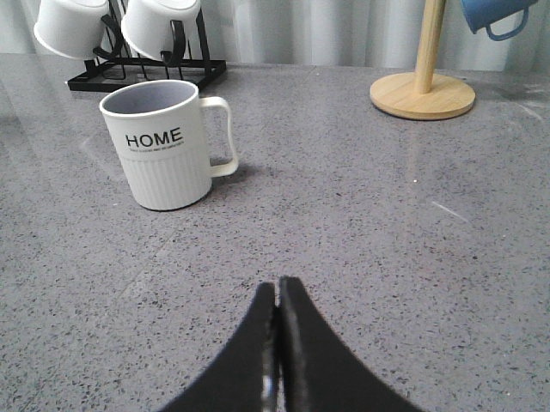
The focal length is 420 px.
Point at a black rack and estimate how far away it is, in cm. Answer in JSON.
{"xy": [107, 76], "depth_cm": 70.4}
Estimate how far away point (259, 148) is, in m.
0.461
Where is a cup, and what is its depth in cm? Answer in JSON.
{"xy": [153, 119], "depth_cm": 32.0}
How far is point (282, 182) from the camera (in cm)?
39.9
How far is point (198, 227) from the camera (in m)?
0.350
